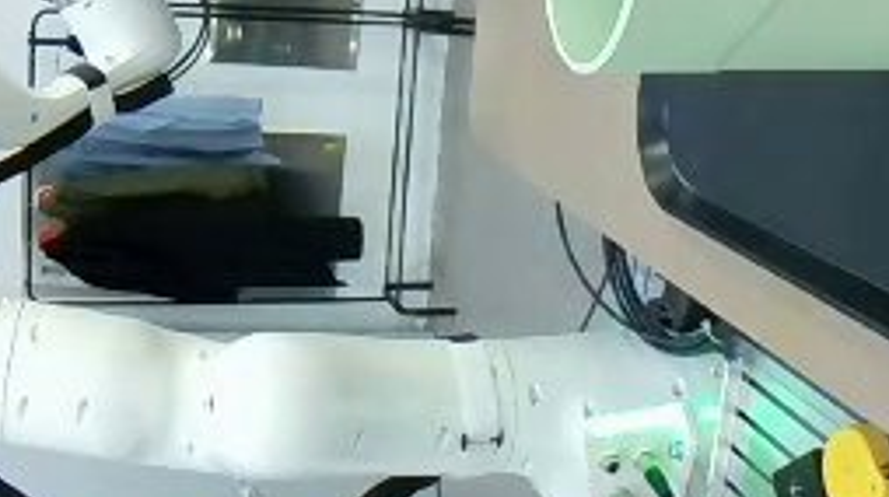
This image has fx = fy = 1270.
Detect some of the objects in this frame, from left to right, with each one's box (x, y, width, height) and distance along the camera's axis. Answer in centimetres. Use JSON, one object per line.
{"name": "black garment", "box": [38, 196, 326, 108], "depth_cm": 416.2}
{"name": "blue garment", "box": [52, 94, 210, 84], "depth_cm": 411.5}

